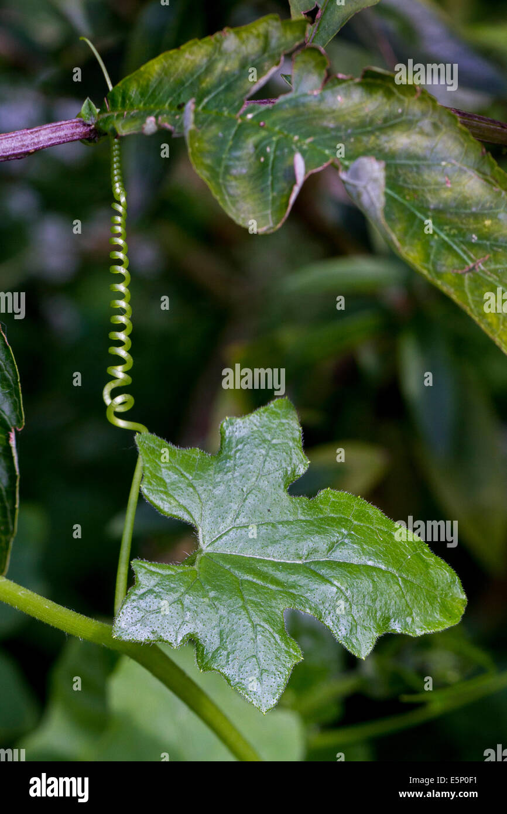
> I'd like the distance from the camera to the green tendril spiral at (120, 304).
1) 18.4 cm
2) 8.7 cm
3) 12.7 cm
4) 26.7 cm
1)
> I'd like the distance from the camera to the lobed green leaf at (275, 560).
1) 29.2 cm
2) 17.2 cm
2)
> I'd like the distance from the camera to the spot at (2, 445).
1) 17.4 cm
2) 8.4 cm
1)
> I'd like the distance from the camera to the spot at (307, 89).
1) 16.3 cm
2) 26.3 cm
1)
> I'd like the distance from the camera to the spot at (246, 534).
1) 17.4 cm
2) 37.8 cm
1)
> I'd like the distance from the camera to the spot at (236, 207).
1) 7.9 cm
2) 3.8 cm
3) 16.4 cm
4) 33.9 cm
3)
